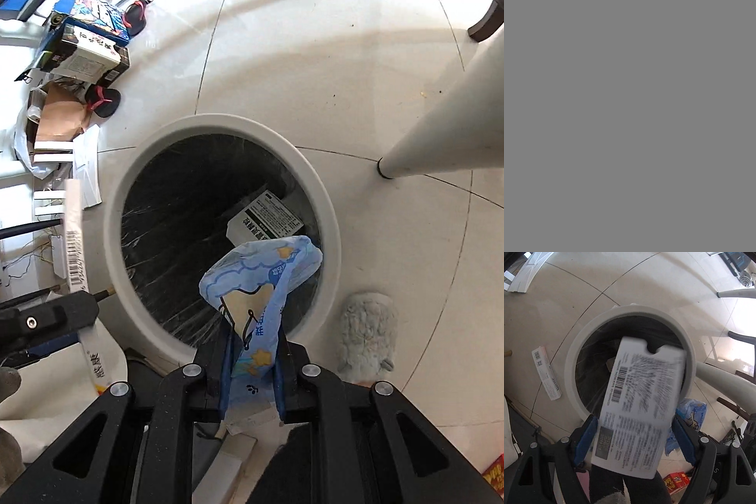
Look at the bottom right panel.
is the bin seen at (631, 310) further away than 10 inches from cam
No
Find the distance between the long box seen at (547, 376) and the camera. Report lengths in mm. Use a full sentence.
From the viewpoint of this photo, the long box seen at (547, 376) is 375 millimeters away.
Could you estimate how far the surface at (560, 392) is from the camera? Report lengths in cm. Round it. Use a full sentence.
Looking through the camera, the surface at (560, 392) is about 43 centimeters away.
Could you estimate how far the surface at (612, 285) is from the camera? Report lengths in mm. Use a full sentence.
The range from the camera to the surface at (612, 285) is 357 millimeters.
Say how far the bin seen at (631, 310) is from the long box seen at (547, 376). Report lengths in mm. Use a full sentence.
Between the bin seen at (631, 310) and the long box seen at (547, 376), the distance is 389 millimeters.
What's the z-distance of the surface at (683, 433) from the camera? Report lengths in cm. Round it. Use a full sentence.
The camera sees the surface at (683, 433) at a depth of 8 centimeters.
